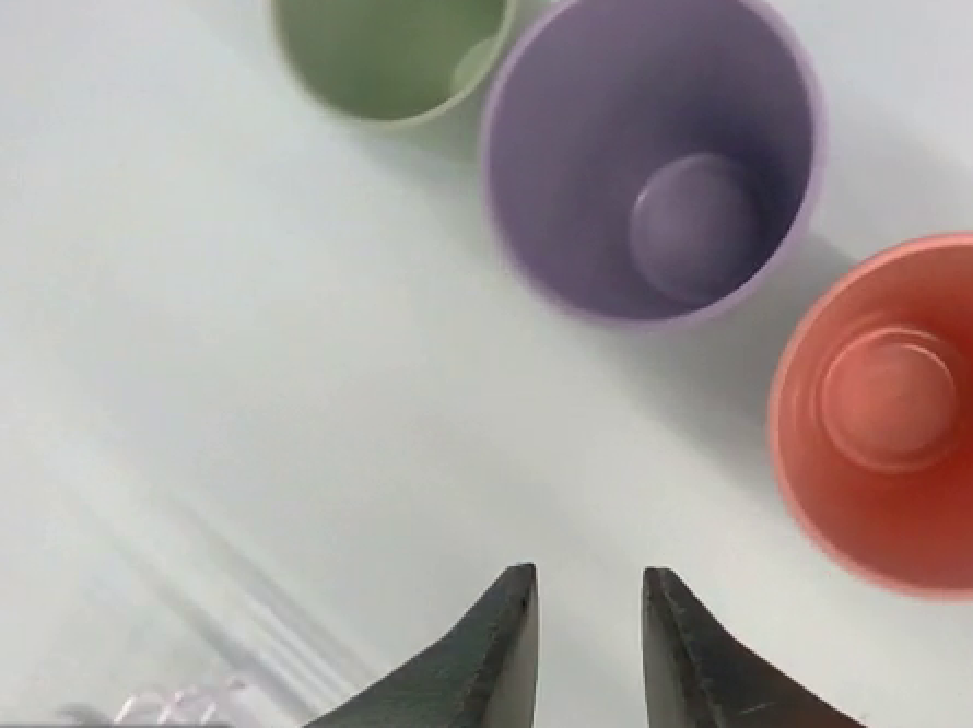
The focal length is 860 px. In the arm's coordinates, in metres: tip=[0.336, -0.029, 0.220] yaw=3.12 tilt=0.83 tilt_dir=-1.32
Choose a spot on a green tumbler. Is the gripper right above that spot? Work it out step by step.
Green tumbler: at (399, 40)
Where the gripper would land: (734, 483)
Error right in the picture ≈ -0.113 m
Error up in the picture ≈ 0.161 m
Picture right, in the arm's axes = (cos(yaw), sin(yaw)) = (cos(3.12), sin(3.12)) = (-1.000, 0.022)
Picture up, in the arm's axes = (-sin(yaw), cos(yaw)) = (-0.022, -1.000)
Move = error right × picture right + error up × picture up = -0.113 × (-1.000, 0.022) + 0.161 × (-0.022, -1.000) = (0.109, -0.163) m
New position = tip + move = (0.336, -0.029) + (0.109, -0.163) = (0.445, -0.192) m
Distance to move = √(0.109² + (-0.163)²) = 0.196 m
Lined up (within 0.02 m)? 0.196 ≥ 0.02, so no
